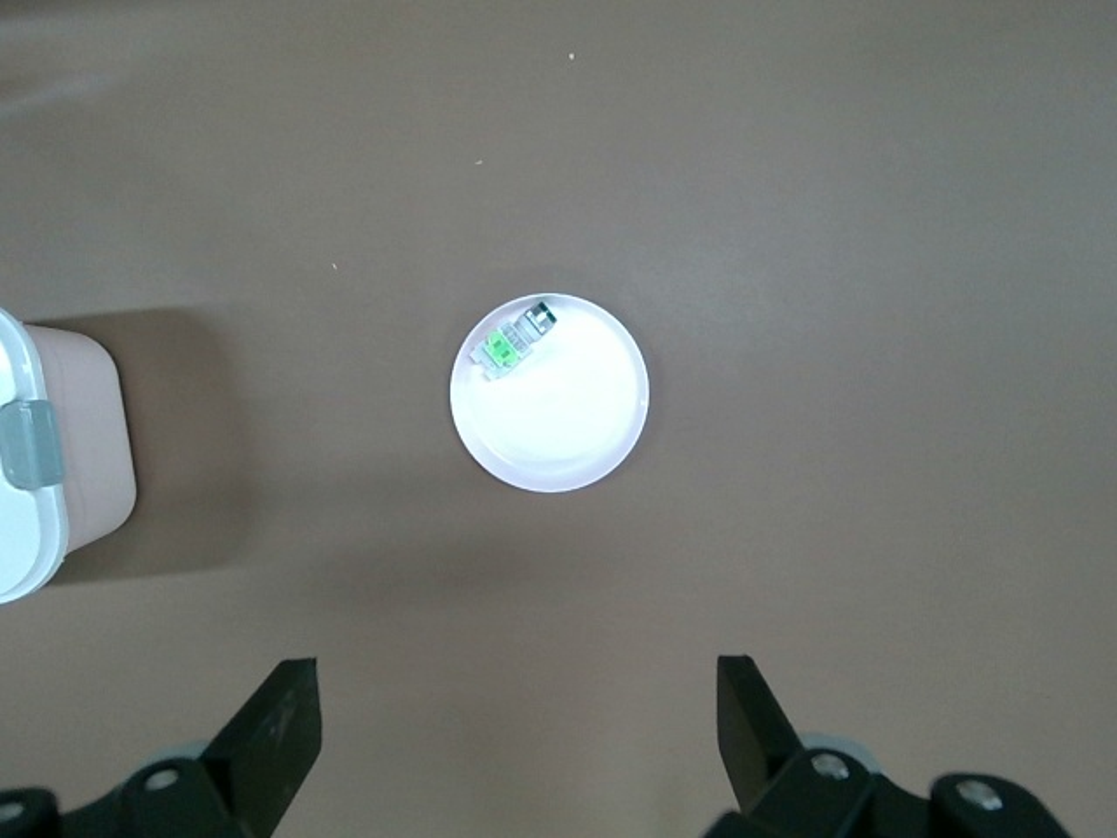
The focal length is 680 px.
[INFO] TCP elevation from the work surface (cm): 49.0
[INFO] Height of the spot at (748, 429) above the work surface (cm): 0.0
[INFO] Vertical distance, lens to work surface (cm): 64.8
